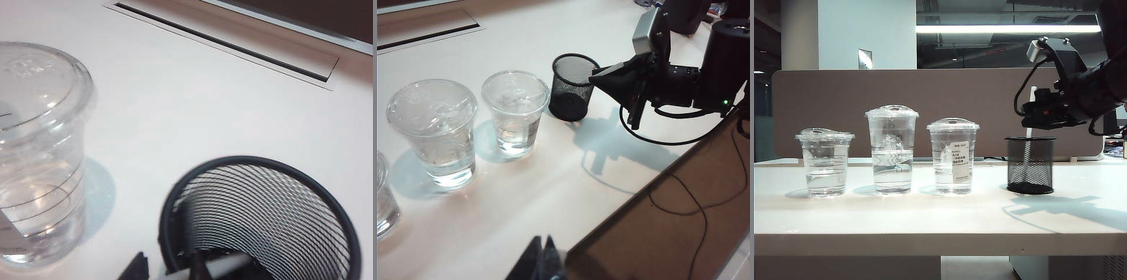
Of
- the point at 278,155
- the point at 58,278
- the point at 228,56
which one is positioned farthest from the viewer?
the point at 228,56

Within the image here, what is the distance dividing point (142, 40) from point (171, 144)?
0.220 meters

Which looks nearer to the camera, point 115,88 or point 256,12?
point 115,88

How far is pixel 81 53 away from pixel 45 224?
0.292 meters

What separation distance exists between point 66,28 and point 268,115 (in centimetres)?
31.7

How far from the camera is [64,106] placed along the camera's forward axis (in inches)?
6.20

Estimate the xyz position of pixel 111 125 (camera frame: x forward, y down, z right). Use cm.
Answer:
(33.4, -1.5, -7.6)

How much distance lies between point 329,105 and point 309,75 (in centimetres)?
7.0

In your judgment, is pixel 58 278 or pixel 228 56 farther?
pixel 228 56

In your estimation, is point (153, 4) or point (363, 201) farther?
point (153, 4)

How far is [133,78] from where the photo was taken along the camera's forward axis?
0.402 m

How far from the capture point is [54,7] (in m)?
0.529

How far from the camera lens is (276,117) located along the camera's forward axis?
0.370 meters

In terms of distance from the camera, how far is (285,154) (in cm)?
32.6

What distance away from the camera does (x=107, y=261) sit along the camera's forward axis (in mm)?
229

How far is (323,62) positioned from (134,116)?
310mm

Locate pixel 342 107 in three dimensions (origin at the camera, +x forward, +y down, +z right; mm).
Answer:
(400, -41, 194)

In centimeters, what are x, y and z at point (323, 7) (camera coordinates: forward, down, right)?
(51.1, -21.1, 21.8)

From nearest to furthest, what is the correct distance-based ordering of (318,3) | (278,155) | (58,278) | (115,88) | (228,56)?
1. (58,278)
2. (278,155)
3. (115,88)
4. (228,56)
5. (318,3)

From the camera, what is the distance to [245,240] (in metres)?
0.196

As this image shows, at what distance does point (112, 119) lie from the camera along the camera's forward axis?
13.41 inches

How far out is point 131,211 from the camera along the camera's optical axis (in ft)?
0.853

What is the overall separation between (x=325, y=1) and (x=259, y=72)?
0.183m
